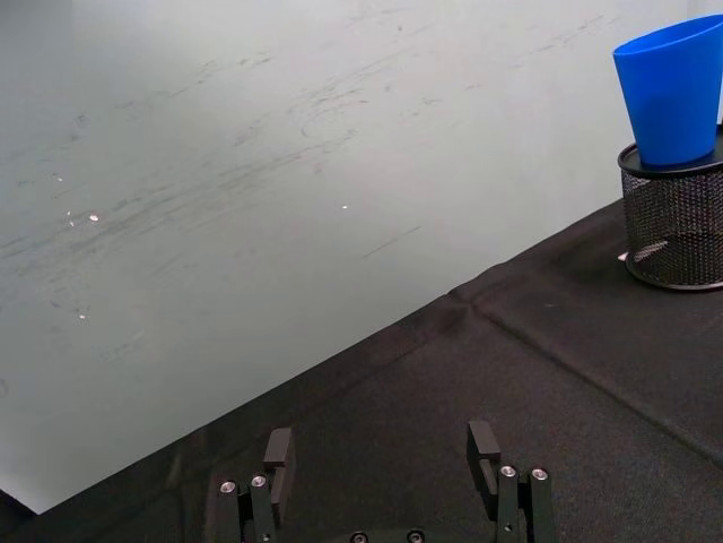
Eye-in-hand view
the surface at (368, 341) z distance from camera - 0.429 m
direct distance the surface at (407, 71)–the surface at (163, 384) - 0.611 m
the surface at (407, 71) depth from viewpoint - 0.675 m
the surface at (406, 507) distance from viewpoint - 0.263 m
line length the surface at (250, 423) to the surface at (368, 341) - 0.130 m
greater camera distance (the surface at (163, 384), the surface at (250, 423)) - The surface at (163, 384)
